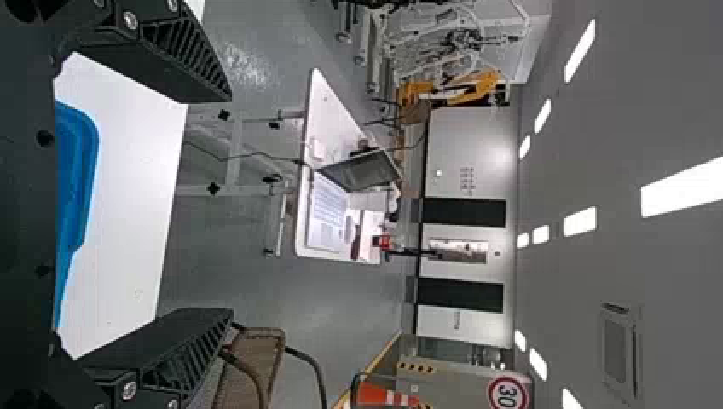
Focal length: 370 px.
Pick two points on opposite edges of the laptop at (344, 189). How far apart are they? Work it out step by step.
Physical size ≈ 34.1 cm
Opposite edges: (307, 236), (376, 150)
Size in the image = √((376 - 307)² + (236 - 150)²) = 110 px
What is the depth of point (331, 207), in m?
1.305
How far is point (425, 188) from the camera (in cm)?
1021.4
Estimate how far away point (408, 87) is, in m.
6.339
